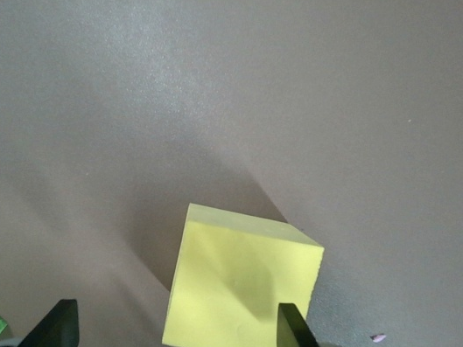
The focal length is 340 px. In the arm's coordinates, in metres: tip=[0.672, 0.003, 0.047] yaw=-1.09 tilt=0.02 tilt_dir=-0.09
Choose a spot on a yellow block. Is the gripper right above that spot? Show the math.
Yellow block: pixel (244, 264)
Where the gripper would land: (178, 319)
Offset right in the image ≈ 0.030 m
Offset up in the image ≈ 0.029 m
Image right, in the arm's axes = (cos(yaw), sin(yaw)) = (cos(-1.09), sin(-1.09)) = (0.462, -0.887)
Image up, in the arm's axes = (-sin(yaw), cos(yaw)) = (0.887, 0.462)
Move = offset right · image right + offset up · image up = 0.030 · (0.462, -0.887) + 0.029 · (0.887, 0.462) = (0.040, -0.013) m
Goal = tip + move = (0.672, 0.003) + (0.040, -0.013) = (0.712, -0.010) m
Length of the move = √(0.040² + (-0.013)²) = 0.042 m
Lined up (within 0.02 m)? 0.042 ≥ 0.02, so no
